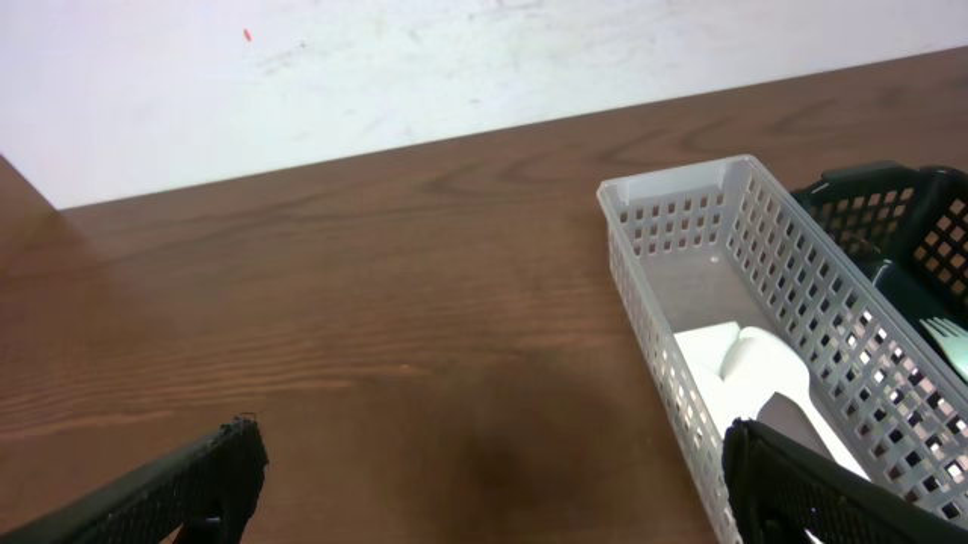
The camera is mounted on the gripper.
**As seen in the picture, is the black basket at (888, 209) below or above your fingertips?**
Above.

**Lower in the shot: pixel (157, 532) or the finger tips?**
Pixel (157, 532).

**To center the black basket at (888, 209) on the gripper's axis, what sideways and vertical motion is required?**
29.9 cm to the right and 4.5 cm down.

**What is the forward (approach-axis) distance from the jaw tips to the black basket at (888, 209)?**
27.6 cm.

